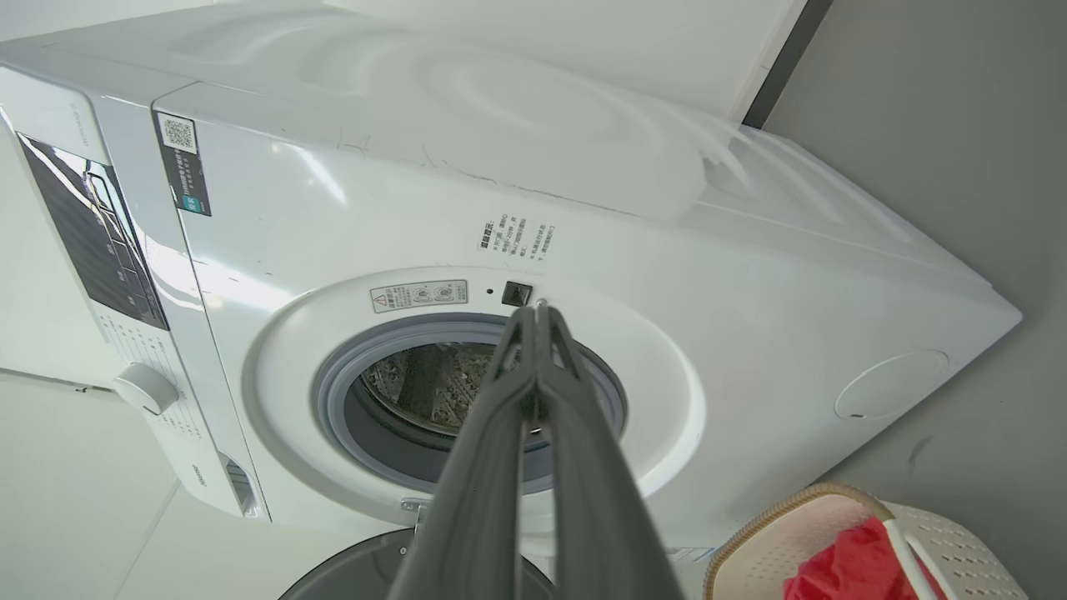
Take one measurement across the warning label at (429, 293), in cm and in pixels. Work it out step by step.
Actual span ≈ 8.1 cm
Edge pixels: (371, 300), (467, 289)
Span in pixels = √((467 − 371)² + (300 − 289)²) = 97 px
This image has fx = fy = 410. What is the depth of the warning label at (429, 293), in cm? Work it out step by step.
Distance = focal length × actual span / span in pixels = 410 × 8.1 / 97 = 34.2 cm
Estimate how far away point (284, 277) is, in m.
0.30
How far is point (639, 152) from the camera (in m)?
0.41
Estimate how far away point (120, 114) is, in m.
0.23
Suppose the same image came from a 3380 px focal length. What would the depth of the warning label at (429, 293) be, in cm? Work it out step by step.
Distance = focal length × actual span / span in pixels = 3380 × 8.1 / 97 = 282.2 cm
